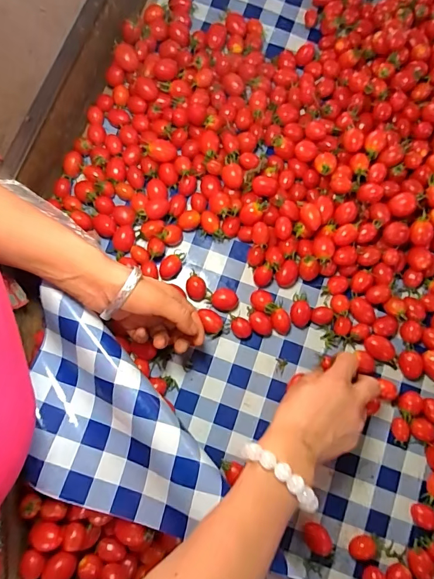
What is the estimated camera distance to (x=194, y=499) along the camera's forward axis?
1.192 feet

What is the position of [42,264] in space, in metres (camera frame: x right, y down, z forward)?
(-0.165, -0.024, 0.361)

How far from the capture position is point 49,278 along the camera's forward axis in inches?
14.44

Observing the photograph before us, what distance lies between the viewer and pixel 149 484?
1.228 feet

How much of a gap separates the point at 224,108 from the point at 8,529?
53.0 cm

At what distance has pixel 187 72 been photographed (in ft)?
1.725

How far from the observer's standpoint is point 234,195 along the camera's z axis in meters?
0.498

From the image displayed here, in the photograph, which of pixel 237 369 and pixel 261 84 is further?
pixel 261 84

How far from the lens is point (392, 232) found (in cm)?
48.5

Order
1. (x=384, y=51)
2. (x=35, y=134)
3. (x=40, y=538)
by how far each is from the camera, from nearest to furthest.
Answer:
(x=40, y=538)
(x=35, y=134)
(x=384, y=51)

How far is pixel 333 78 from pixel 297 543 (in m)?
0.585

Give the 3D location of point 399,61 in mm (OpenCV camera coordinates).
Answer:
(238, -301, 536)

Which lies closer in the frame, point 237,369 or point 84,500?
point 84,500

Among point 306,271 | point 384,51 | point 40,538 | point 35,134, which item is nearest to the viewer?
point 40,538

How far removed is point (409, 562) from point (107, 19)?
71.8 cm

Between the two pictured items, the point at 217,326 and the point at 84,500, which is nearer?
the point at 84,500

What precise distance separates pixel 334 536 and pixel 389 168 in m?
0.439

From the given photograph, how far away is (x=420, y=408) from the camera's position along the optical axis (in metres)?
0.464

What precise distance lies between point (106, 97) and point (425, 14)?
0.461 m

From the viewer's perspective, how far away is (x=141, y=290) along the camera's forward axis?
0.372 m

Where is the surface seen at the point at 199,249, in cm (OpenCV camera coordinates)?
(-2.4, -5.2, 50.7)

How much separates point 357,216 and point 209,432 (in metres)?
0.314

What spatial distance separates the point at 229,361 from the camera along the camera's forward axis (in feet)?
1.574
